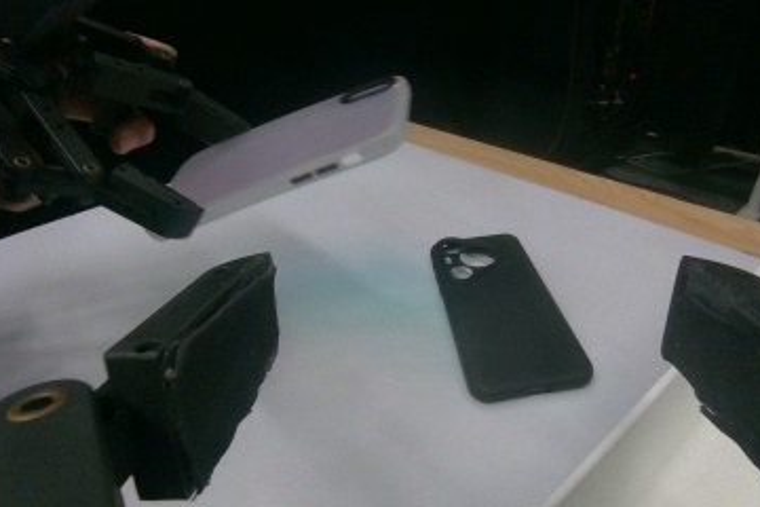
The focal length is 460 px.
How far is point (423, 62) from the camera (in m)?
1.56
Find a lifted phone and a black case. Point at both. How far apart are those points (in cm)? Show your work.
Lifted phone: pixel (294, 148), depth ≈ 22.3 cm
Black case: pixel (511, 317), depth ≈ 31.4 cm
Gap across the image ≈ 15.6 cm
Depth gap = 31.4 − 22.3 = 9.1 cm
Straight-line distance = √(gap across the image² + depth gap²) = √(15.6² + 9.1²) = 18.1 cm
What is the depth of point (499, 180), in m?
0.51
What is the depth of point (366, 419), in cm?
26.7
